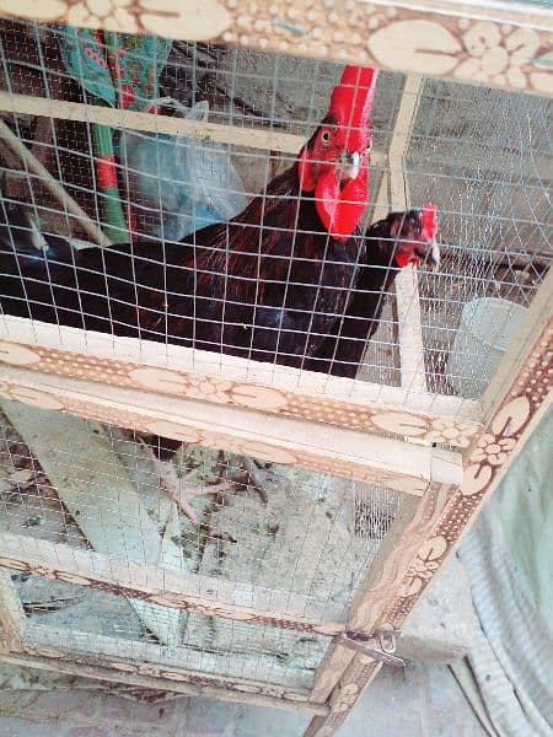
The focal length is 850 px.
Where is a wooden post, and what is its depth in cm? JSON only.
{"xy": [411, 272], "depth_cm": 107.2}
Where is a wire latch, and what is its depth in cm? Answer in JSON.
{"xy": [374, 645], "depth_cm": 98.7}
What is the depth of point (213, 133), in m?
1.195
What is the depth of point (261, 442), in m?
0.819
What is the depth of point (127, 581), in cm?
99.5
